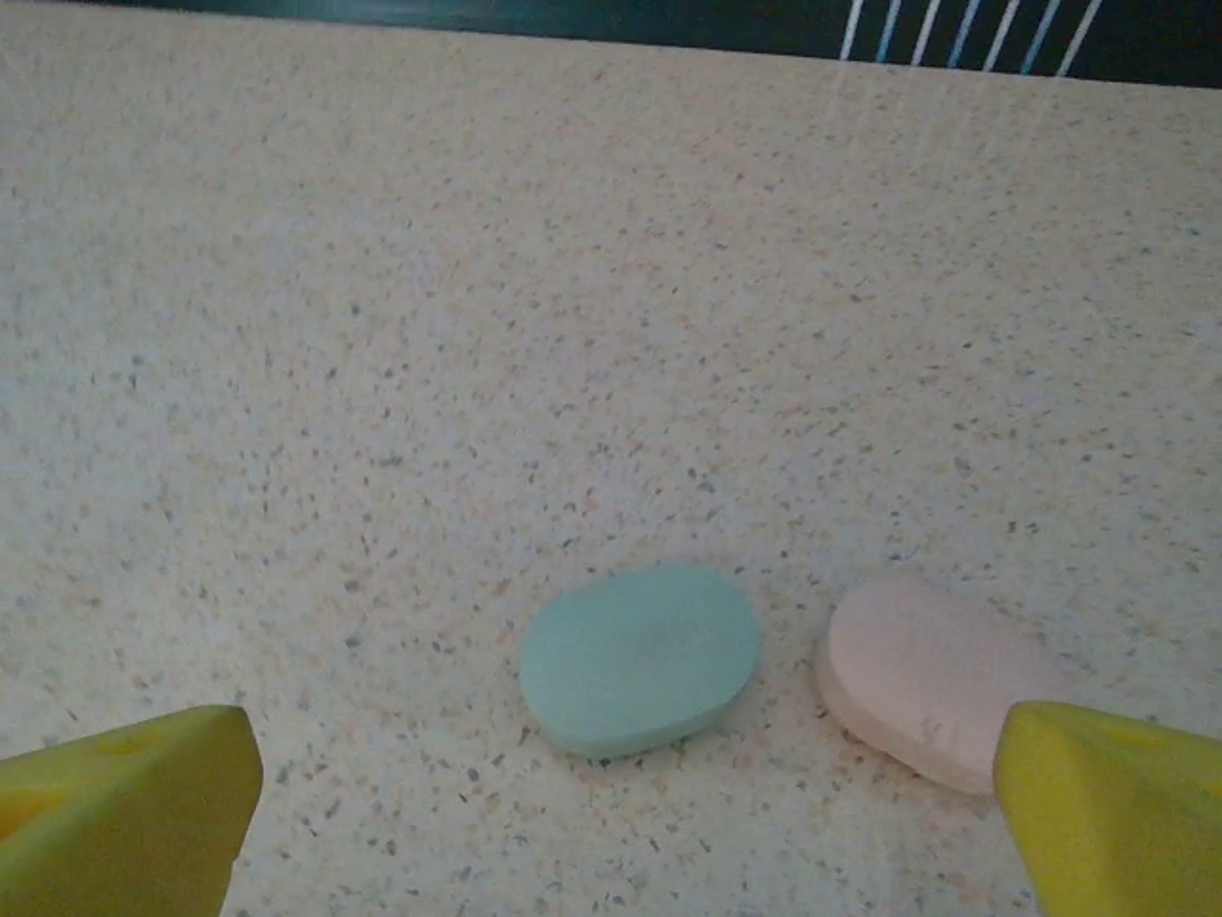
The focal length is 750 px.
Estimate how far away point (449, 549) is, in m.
0.22
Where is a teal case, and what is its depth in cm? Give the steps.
Position in the image: (640, 658)
Edge pixels: (523, 695), (757, 622)
Apparent span = √((757 − 523)² + (695 − 622)²) = 245 px
Physical span ≈ 5.9 cm
Distance = focal length × physical span ÷ apparent span = 750 × 5.9 ÷ 245 = 18.1 cm
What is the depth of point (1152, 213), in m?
0.32
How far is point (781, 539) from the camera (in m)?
0.23
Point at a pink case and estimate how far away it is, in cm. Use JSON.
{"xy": [932, 681], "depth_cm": 17.6}
